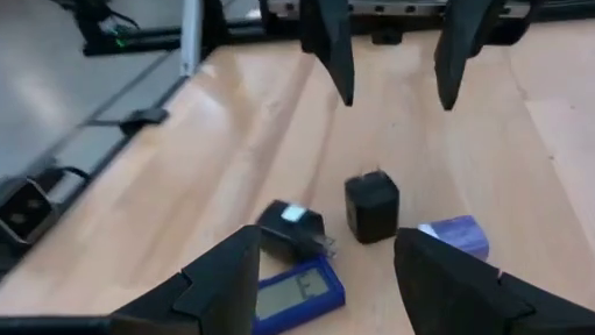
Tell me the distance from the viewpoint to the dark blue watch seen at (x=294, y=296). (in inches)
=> Depth: 9.0 inches.
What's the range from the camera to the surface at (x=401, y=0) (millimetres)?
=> The camera is 251 millimetres from the surface at (x=401, y=0).
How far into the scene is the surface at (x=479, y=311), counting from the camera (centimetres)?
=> Approximately 6.6 centimetres.
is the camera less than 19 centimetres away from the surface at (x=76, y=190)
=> no
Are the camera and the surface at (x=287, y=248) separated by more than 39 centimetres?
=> no
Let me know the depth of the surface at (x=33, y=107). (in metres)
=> Depth: 2.323 metres.
